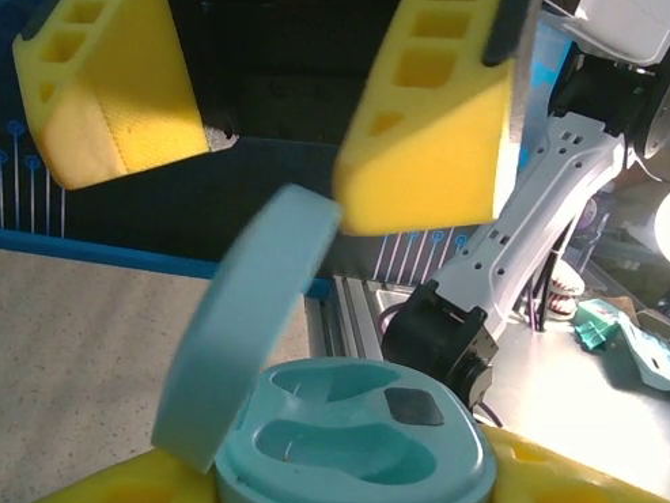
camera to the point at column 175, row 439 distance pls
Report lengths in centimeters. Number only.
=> 6.8
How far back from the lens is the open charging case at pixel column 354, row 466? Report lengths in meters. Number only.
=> 0.076
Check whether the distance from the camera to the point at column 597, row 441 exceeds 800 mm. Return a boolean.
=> false
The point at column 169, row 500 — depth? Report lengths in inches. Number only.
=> 2.8
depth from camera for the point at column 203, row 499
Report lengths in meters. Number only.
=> 0.069
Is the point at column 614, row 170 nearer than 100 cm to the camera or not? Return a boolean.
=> true
